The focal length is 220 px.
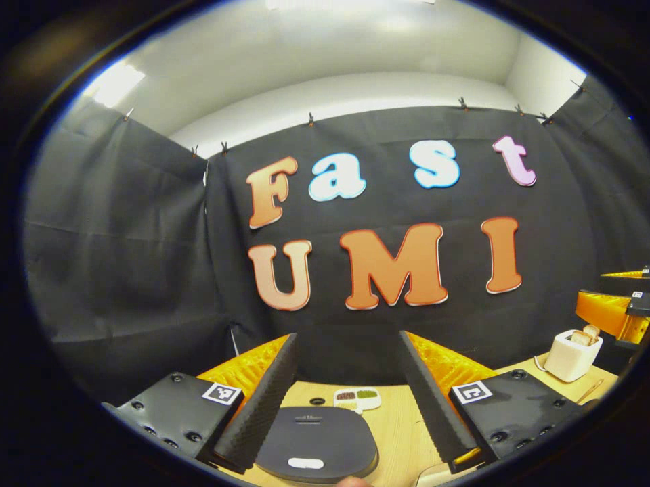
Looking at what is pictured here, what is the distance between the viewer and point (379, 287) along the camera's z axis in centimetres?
70.8

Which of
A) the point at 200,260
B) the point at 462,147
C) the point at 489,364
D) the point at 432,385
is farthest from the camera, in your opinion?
the point at 200,260

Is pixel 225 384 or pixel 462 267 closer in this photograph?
pixel 225 384

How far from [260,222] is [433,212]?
0.72 m

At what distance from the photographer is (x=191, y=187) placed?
0.98m

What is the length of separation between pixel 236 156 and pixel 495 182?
1.30 metres

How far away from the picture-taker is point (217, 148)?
1.19 meters

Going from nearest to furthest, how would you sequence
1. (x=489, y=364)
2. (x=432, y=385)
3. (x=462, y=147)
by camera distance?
1. (x=432, y=385)
2. (x=489, y=364)
3. (x=462, y=147)

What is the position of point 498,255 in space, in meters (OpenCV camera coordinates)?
(0.597, 0.048, 0.571)

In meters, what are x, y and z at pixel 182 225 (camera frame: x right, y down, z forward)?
(-0.692, -0.096, 0.880)

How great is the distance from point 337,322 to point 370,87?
1.80 metres

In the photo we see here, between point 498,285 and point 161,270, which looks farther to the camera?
point 161,270

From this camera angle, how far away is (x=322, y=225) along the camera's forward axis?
2.743 ft

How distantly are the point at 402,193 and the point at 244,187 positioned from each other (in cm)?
75.9

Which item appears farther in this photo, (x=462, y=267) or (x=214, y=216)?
(x=214, y=216)

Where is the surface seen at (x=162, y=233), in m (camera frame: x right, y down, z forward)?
(-0.713, -0.047, 0.746)

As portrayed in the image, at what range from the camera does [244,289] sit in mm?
998

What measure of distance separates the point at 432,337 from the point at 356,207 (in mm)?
609

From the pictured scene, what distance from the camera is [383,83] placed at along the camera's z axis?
47.99 inches

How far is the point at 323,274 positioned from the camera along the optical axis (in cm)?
81.5

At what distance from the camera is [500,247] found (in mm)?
571

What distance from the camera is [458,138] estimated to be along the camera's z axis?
675 mm

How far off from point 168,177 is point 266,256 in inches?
26.84
